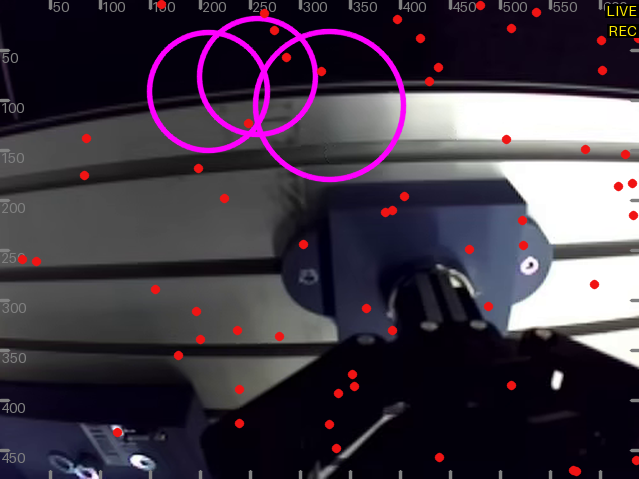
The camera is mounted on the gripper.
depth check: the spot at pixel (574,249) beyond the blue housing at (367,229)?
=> Yes
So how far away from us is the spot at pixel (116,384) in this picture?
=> Approximately 26.2 cm
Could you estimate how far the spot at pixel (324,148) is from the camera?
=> Approximately 19.5 cm
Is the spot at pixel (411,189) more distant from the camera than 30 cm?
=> No
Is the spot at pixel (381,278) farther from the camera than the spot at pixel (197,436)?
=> No
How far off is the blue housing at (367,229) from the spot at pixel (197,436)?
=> Approximately 15.7 cm
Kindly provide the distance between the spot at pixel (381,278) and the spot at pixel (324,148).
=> Approximately 5.7 cm
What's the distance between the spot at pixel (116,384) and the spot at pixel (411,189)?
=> Approximately 20.1 cm
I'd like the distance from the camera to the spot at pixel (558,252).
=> Approximately 21.3 cm
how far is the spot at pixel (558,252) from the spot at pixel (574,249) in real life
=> Approximately 0.9 cm
